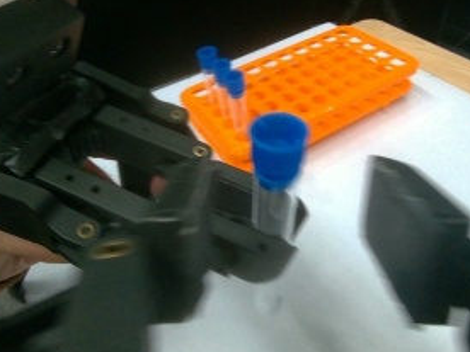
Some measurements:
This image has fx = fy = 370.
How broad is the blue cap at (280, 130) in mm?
14 millimeters
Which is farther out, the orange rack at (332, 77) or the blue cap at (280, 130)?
The orange rack
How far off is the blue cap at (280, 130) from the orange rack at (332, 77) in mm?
323 millimeters
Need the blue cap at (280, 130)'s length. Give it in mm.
22 millimeters
